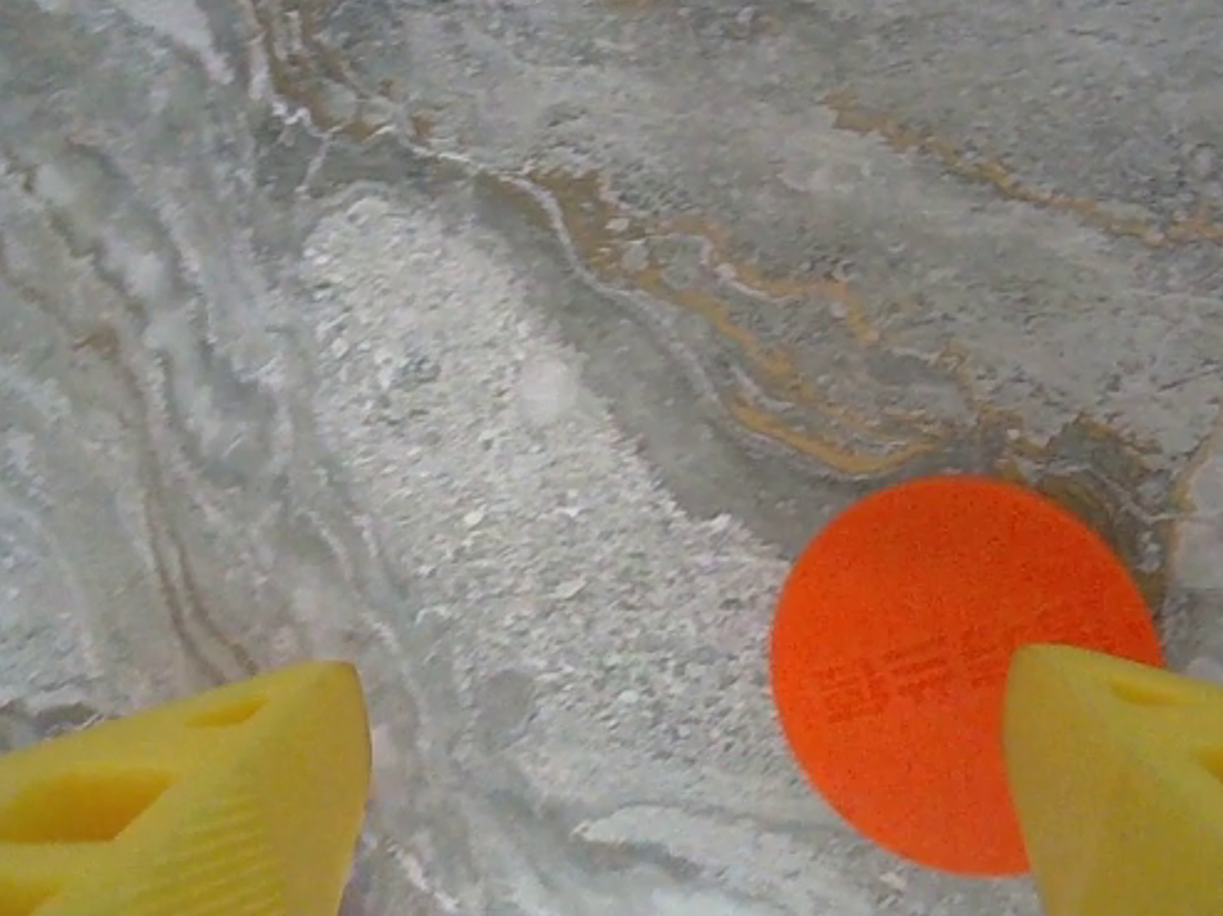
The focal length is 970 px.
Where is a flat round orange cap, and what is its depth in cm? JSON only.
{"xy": [931, 656], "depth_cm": 12.7}
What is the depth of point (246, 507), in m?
0.20
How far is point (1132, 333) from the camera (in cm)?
14.1
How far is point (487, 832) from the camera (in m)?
0.17
